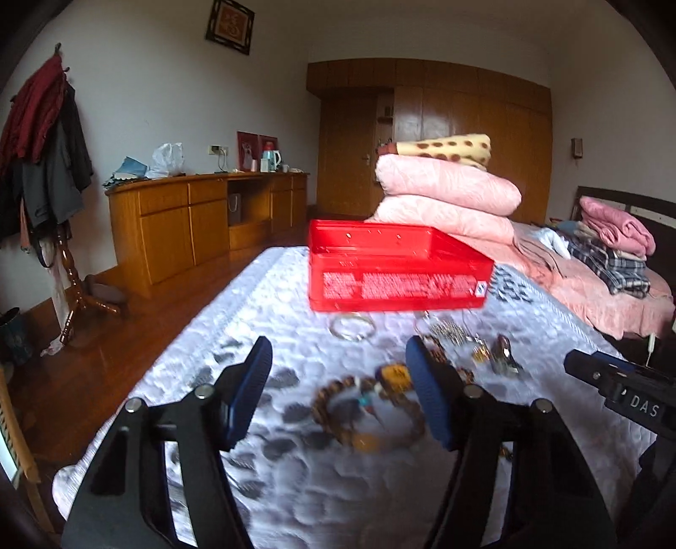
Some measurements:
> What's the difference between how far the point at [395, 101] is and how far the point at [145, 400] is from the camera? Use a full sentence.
The additional distance from the camera to the point at [395, 101], beyond the point at [145, 400], is 2.80 metres.
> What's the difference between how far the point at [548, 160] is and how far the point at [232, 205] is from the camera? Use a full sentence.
The additional distance from the camera to the point at [548, 160], beyond the point at [232, 205], is 0.58 metres.
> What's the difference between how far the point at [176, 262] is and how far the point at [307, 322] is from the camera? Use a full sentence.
The additional distance from the camera to the point at [176, 262], beyond the point at [307, 322], is 1.13 metres.
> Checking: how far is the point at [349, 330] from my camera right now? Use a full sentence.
The depth of the point at [349, 330] is 0.27 metres.
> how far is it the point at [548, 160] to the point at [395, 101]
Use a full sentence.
distance from the point at [548, 160] to the point at [395, 101] is roughly 2.34 metres
